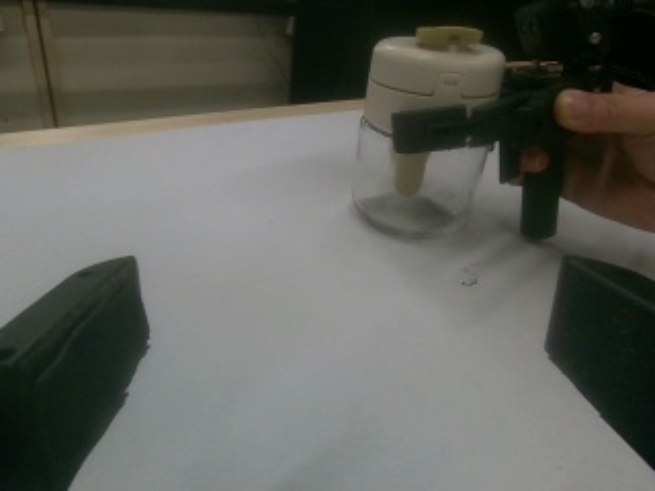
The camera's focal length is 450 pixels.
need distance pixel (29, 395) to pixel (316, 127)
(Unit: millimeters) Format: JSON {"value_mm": 449}
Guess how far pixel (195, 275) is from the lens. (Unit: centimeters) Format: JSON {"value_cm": 24}
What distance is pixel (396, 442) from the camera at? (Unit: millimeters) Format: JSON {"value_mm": 172}
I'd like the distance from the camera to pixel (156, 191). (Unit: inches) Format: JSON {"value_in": 12}
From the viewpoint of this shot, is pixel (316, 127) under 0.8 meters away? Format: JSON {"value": true}
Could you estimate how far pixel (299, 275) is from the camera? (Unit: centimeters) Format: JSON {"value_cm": 25}
